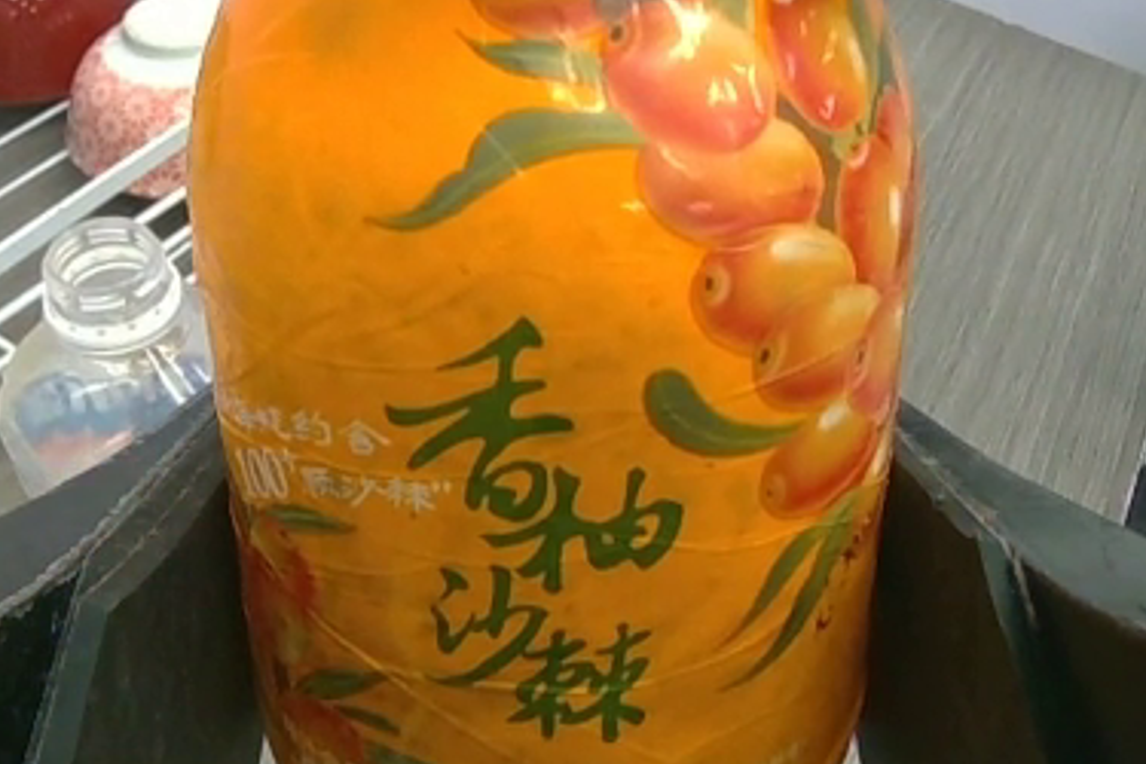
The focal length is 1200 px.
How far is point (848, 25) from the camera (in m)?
0.09
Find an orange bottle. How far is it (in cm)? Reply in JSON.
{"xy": [554, 151], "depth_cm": 7.9}
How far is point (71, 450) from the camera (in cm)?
28.1
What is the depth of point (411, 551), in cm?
9.0
